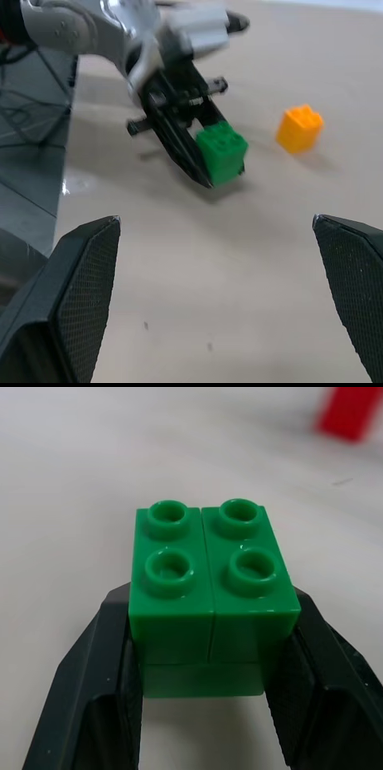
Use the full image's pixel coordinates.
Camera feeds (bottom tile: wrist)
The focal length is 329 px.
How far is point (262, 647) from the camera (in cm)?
7.1
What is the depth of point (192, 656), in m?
0.074
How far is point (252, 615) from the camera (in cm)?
6.4
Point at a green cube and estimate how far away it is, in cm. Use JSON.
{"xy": [211, 586], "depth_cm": 6.9}
